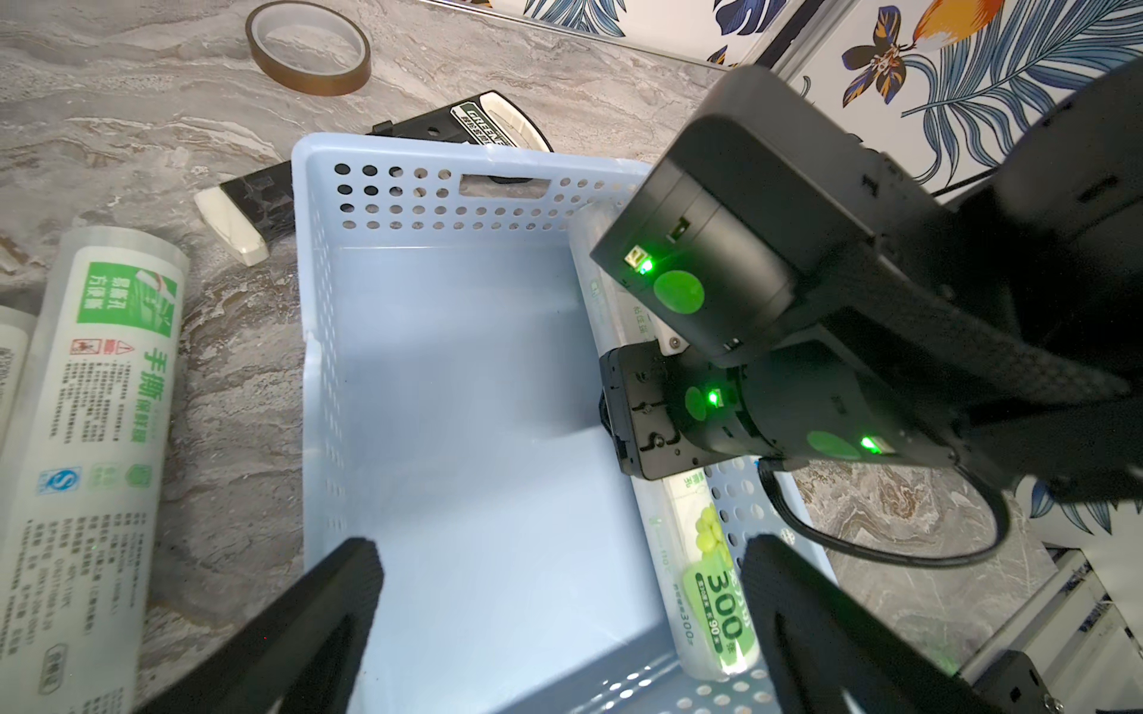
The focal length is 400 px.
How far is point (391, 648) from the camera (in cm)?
20.7
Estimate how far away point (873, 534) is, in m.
0.356
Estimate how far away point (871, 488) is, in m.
0.379
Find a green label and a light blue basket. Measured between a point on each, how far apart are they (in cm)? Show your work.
Green label: pixel (128, 296), depth: about 19.0 cm
Light blue basket: pixel (458, 462), depth: about 25.4 cm
Offset in the image plane: about 16.9 cm
Depth offset = 25.4 - 19.0 = 6.4 cm
Distance = sqrt(offset in the image plane^2 + depth offset^2) = sqrt(16.9^2 + 6.4^2) = 18.1 cm
